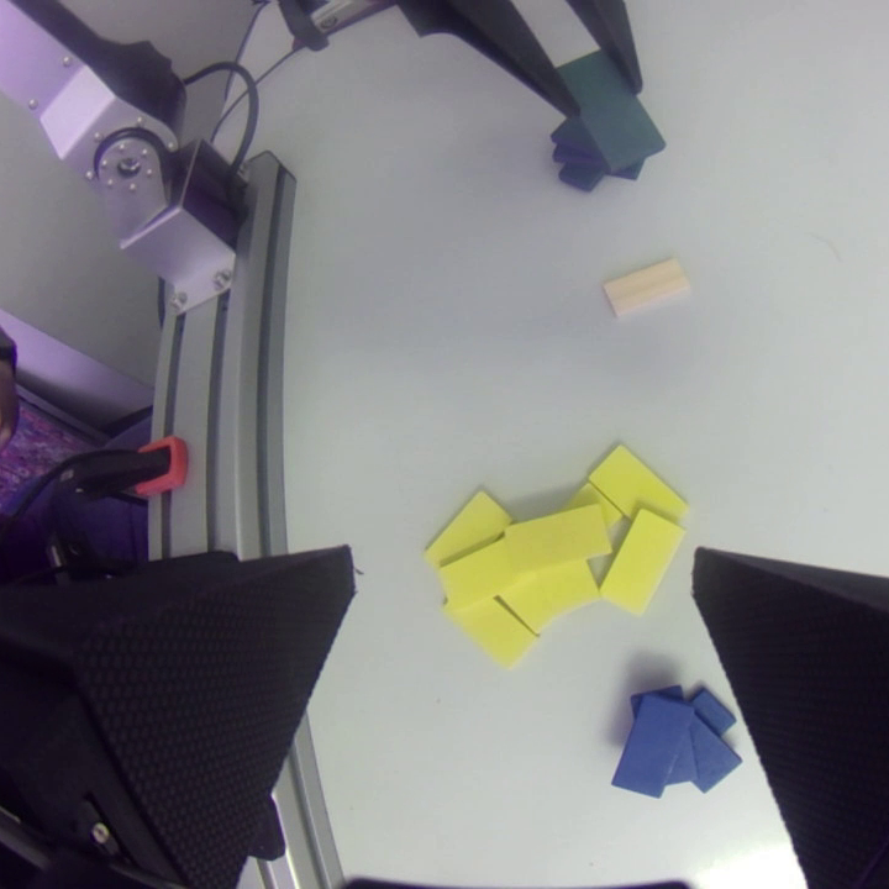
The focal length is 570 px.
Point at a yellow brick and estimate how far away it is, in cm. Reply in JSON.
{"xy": [631, 582], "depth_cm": 22.7}
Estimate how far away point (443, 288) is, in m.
0.305
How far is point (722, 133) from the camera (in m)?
0.294
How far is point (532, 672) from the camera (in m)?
0.232
